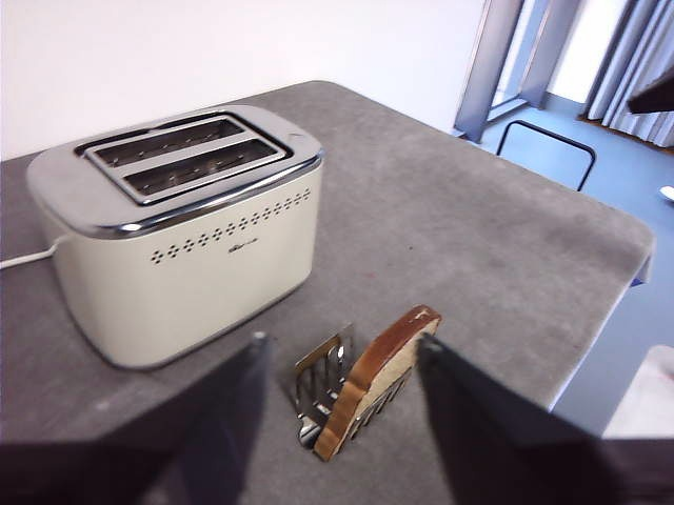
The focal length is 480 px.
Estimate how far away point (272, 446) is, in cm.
42.3
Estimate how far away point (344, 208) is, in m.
0.73
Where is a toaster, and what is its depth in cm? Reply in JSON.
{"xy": [179, 247], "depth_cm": 38.6}
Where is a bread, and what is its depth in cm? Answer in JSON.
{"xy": [378, 368], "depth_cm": 33.9}
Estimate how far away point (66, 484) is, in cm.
5.2
